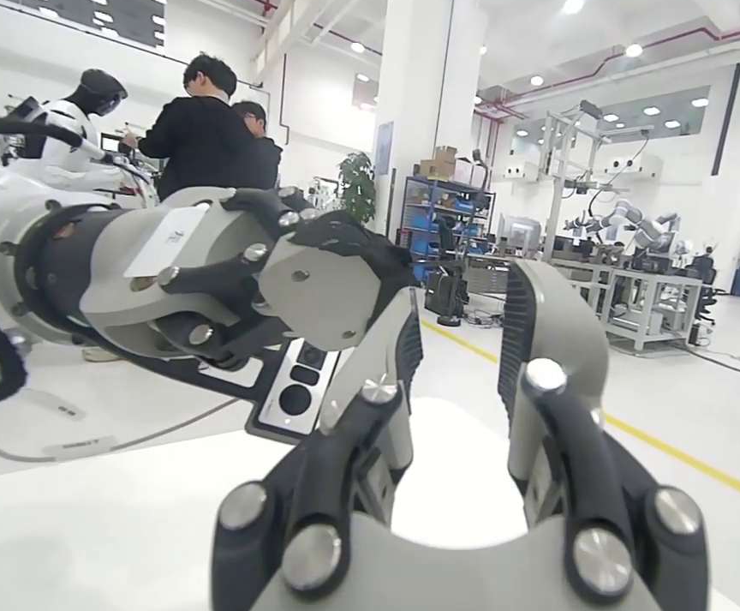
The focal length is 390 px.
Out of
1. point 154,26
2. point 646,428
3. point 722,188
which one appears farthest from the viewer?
point 154,26

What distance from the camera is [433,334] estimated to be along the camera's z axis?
3.524 m

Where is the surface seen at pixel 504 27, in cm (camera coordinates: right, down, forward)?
(211.2, -438.4, 545.8)

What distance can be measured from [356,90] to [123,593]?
7397 mm

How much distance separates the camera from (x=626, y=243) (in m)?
3.754

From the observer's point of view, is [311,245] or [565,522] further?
[311,245]

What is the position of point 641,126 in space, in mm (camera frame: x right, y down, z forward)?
(4650, -3103, 5505)

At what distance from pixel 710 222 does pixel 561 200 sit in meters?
3.010

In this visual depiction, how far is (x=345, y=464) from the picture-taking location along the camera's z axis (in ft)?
0.251

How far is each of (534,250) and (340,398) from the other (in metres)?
4.788

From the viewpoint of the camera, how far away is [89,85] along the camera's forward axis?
94.65 inches

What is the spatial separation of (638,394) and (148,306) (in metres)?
2.998

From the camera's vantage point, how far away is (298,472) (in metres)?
0.079

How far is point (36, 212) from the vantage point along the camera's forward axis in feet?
0.656

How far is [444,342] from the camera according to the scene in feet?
10.853

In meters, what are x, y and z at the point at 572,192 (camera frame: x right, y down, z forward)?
(2.479, -1.394, 4.171)

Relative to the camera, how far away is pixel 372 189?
5654 millimetres

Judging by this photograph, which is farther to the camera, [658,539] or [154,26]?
[154,26]

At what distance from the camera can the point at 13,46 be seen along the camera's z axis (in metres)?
5.442

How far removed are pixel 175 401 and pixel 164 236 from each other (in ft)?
6.999

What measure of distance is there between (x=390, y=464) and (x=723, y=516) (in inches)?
78.44

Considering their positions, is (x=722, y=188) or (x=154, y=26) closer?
(x=722, y=188)

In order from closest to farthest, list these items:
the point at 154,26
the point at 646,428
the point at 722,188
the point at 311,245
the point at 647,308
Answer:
the point at 311,245 < the point at 646,428 < the point at 647,308 < the point at 722,188 < the point at 154,26
